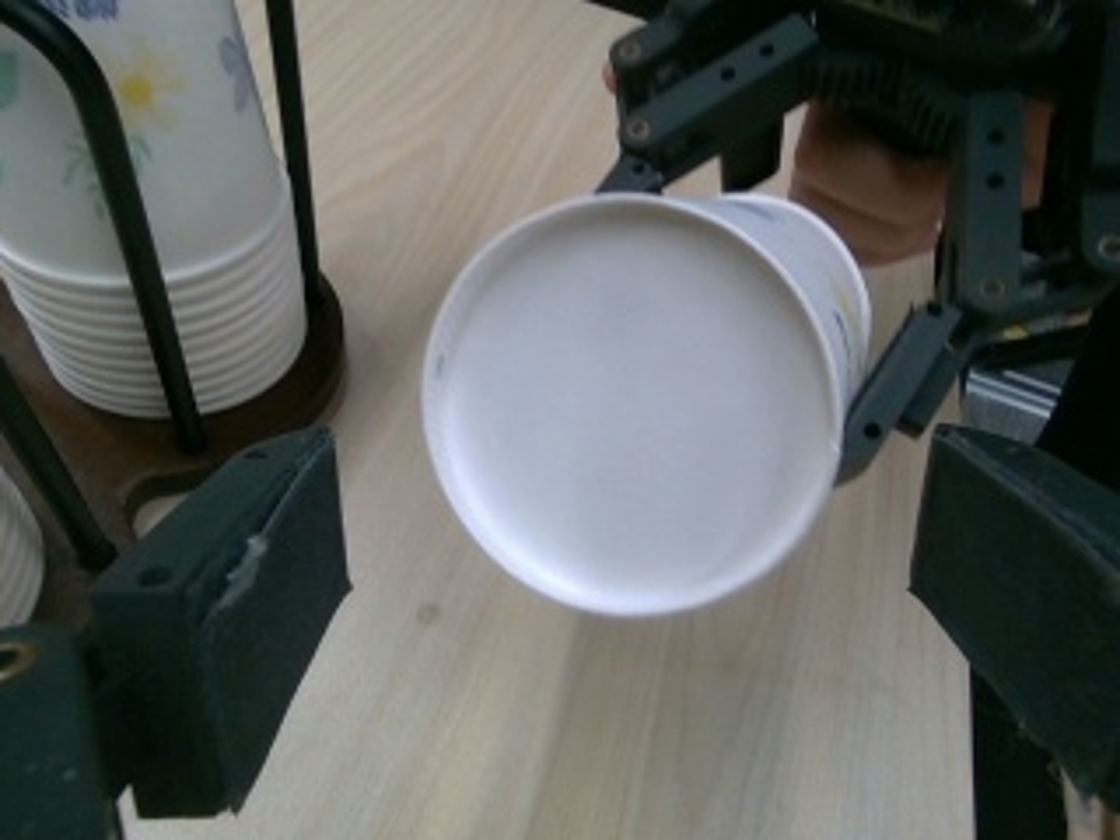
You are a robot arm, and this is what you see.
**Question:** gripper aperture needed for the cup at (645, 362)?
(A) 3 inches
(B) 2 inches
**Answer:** B

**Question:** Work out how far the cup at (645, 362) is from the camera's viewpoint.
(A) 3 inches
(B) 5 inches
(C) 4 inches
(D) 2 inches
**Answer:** C

